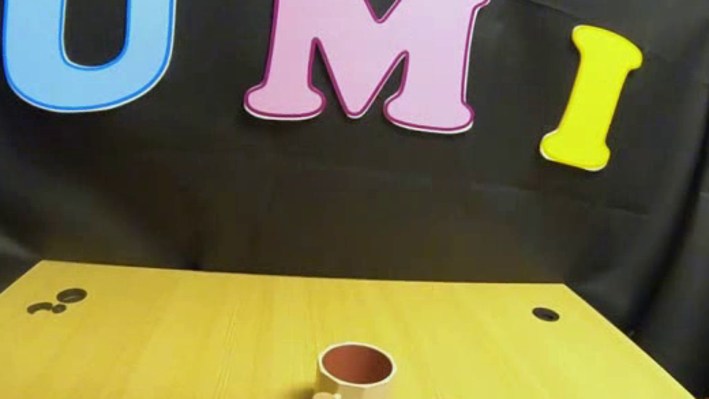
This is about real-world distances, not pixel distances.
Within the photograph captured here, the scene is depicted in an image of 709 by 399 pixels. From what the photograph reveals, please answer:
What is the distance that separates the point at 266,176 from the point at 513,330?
495 millimetres

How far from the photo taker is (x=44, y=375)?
39.4cm

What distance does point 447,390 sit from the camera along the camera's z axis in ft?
1.620

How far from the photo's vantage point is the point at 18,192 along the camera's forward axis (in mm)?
602

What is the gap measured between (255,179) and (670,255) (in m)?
0.955

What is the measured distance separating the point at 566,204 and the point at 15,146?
99.9 cm

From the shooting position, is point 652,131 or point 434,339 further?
point 652,131

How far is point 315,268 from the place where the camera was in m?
0.776

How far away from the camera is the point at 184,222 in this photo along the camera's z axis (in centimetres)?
70.2

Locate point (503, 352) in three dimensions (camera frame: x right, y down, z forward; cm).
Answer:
(23.1, 25.0, 59.3)

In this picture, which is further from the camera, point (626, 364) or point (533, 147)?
point (533, 147)

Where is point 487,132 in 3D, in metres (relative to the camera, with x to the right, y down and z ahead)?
(0.225, -0.131, 0.708)

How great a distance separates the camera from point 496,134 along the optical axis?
711 mm

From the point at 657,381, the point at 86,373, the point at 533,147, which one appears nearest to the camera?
the point at 86,373

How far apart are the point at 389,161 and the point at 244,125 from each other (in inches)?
9.32

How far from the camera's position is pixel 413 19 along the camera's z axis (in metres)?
0.614

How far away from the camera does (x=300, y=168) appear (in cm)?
69.0

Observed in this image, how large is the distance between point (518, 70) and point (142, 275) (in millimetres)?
768

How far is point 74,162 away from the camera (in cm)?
60.9

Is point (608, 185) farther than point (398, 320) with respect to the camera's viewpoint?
Yes

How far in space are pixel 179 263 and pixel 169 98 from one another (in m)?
0.340

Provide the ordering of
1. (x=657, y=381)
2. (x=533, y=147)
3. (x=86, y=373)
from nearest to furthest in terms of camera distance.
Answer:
1. (x=86, y=373)
2. (x=657, y=381)
3. (x=533, y=147)

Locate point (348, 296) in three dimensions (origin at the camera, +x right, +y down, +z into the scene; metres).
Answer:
(-0.009, 0.187, 0.729)
